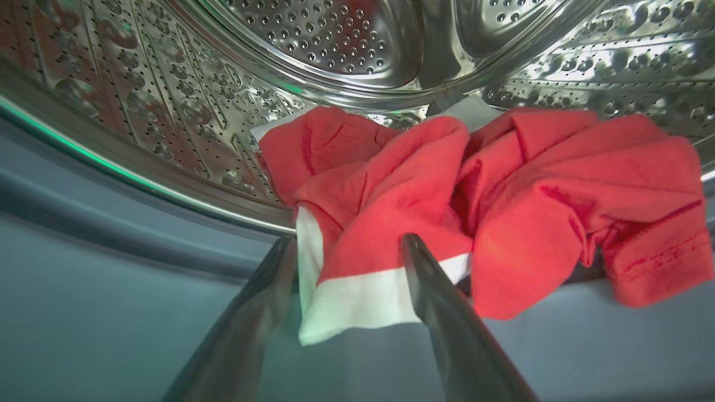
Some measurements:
Do you think the spot at [403, 85] or the spot at [411, 20] is closer to the camera? Reply in plain English.
Closer: the spot at [411, 20]
The drum at [335, 39] to the spot at [278, 70], how far? In cm, please. Reply in plain English.
Somewhere around 8.0 cm.
How much distance lies between the spot at [451, 14] and the spot at [411, 20], point to point? In cm, please. Reply in plain English.
~4.4 cm
